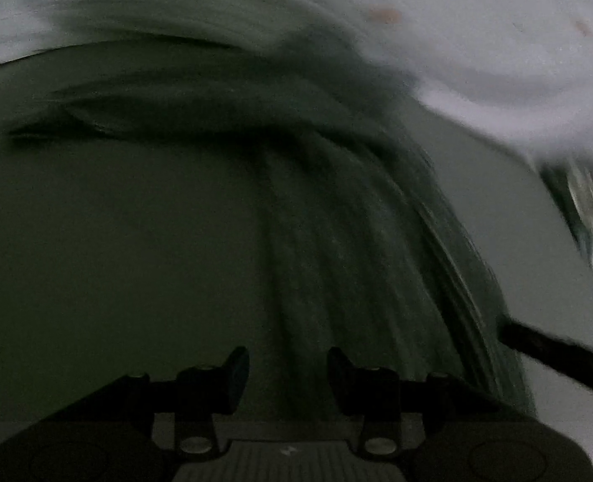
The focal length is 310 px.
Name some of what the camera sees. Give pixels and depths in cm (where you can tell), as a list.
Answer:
- carrot-printed white bedding (497, 61): 38.5 cm
- blurred checked garment (351, 249)

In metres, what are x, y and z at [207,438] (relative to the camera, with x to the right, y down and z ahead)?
(-0.020, 0.043, 0.057)

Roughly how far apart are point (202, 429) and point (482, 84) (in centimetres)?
61.2

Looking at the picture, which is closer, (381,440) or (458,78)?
(381,440)

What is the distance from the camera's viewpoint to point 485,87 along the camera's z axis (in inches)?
17.22

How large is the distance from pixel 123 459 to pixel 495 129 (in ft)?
2.251

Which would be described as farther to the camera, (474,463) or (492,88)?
(492,88)

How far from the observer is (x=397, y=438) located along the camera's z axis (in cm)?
5.8

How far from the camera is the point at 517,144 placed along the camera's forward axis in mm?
510

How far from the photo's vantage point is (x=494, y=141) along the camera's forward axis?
0.525 meters

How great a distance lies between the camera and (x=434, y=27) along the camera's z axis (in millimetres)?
371

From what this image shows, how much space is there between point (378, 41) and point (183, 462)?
0.546 m

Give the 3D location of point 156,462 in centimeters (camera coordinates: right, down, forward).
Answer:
(-2.8, 4.3, 4.6)

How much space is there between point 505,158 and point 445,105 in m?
0.196

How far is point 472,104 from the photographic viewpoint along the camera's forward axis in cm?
47.5

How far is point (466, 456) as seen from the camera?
47mm

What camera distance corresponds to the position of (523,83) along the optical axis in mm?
401
